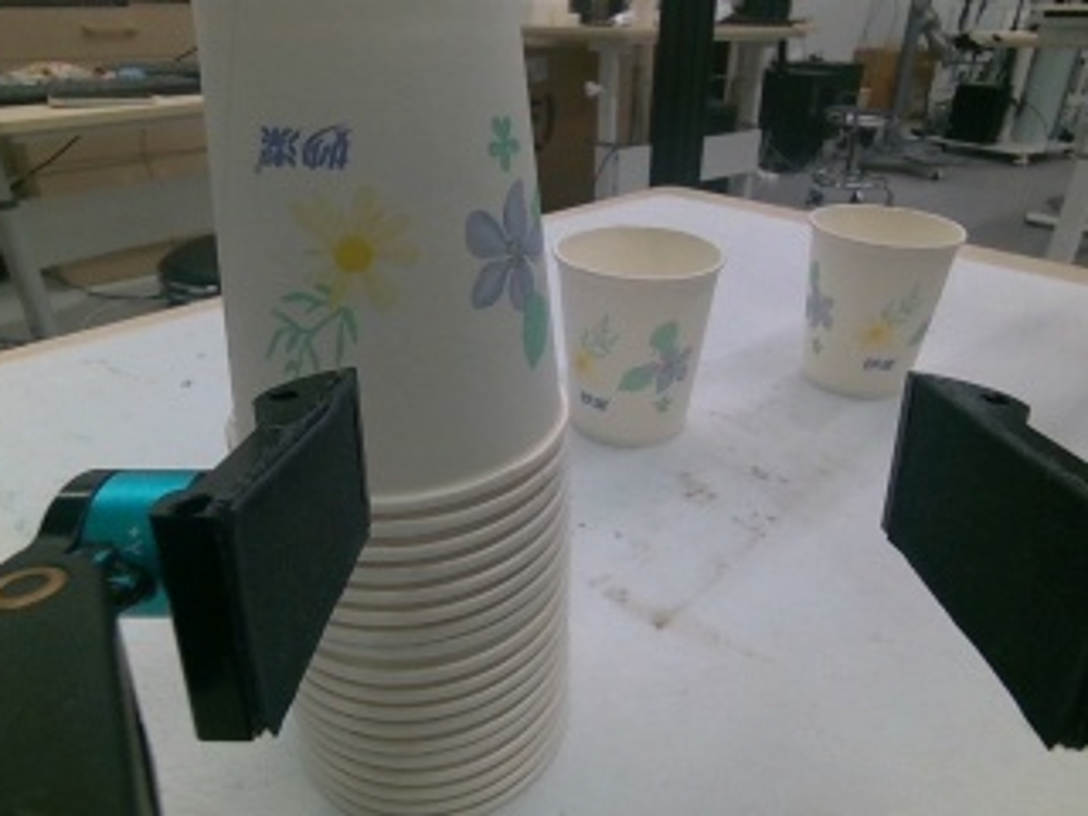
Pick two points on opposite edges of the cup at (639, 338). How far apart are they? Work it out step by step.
Real size ≈ 9.9 cm
Endpoints: (639, 229), (639, 443)
Size in the image = 443 − 229 = 214 px
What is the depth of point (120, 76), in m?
1.50
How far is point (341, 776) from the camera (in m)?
0.17
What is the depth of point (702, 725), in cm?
20.1
